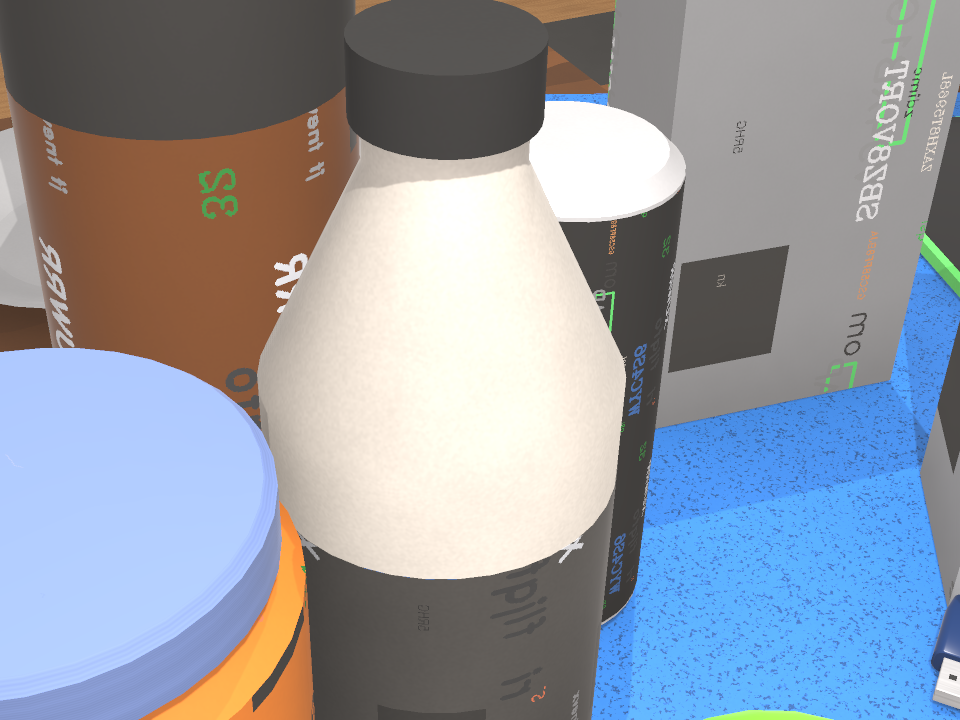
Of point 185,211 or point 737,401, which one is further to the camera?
point 737,401

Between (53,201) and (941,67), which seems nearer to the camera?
(53,201)

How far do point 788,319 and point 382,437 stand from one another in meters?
0.256

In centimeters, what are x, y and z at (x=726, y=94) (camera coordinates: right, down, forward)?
(6.7, -7.3, 39.4)

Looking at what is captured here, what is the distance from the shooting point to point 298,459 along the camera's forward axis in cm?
23.0

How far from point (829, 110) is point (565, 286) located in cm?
21.0

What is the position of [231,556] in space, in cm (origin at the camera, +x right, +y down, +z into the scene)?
(-3.5, 2.7, 20.2)

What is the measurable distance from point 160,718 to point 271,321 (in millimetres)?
134

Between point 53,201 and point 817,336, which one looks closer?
point 53,201

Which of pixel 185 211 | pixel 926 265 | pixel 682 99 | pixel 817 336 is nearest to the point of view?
pixel 185 211

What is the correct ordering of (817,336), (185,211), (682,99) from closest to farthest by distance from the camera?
1. (185,211)
2. (682,99)
3. (817,336)

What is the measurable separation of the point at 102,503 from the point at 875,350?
1.052 ft

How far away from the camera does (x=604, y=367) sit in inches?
9.28

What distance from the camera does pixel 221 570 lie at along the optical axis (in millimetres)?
199

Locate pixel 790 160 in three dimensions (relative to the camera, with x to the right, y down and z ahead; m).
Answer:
(0.089, -0.057, 0.415)

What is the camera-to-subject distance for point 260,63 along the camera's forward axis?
0.285m

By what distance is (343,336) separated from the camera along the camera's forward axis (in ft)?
0.728

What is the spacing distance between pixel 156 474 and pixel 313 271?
0.133ft

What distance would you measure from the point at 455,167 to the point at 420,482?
0.159ft

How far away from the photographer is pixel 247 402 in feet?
1.077

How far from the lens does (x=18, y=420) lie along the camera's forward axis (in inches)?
8.88

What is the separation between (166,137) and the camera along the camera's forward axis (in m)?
0.287

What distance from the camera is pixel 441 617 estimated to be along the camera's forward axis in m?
0.237
